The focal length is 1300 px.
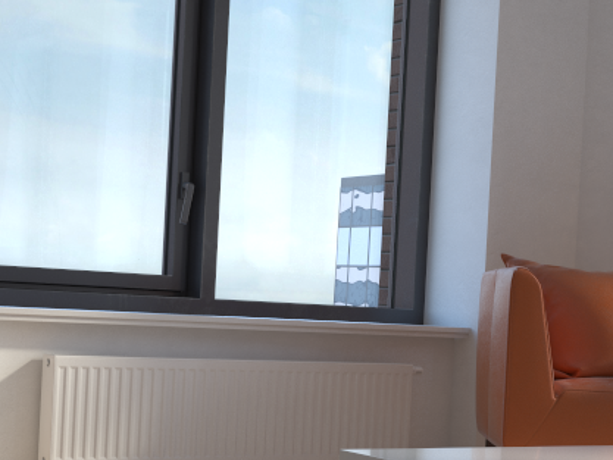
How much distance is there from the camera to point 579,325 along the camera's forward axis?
13.5ft

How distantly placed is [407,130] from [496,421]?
1672 mm

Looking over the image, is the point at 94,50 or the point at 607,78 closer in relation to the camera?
the point at 94,50

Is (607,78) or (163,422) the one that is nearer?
(163,422)

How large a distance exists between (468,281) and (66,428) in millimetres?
1710

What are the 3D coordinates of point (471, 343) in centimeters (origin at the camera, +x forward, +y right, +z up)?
(490, 61, -42)

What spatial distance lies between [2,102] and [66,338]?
2.77 feet

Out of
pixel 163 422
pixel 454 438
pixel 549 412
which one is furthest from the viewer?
pixel 454 438

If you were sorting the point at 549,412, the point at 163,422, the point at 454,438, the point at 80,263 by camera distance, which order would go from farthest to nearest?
the point at 454,438, the point at 80,263, the point at 163,422, the point at 549,412

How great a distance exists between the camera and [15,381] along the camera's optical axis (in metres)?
4.00

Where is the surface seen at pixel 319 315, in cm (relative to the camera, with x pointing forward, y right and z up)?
(486, 5, -32)

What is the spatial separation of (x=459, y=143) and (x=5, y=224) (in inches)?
69.7

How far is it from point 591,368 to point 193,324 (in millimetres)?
1267

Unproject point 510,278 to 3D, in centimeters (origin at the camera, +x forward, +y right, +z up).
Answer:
(382, 59, -14)

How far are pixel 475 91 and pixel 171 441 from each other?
1803 millimetres

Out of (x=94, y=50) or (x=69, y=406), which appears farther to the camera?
(x=94, y=50)

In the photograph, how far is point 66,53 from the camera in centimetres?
446

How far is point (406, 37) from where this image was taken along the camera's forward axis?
5.27 metres

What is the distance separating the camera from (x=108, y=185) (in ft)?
14.9

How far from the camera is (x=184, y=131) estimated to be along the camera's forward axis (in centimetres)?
465

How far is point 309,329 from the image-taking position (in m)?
4.52

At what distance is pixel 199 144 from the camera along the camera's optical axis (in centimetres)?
467

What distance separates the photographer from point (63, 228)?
4.44m
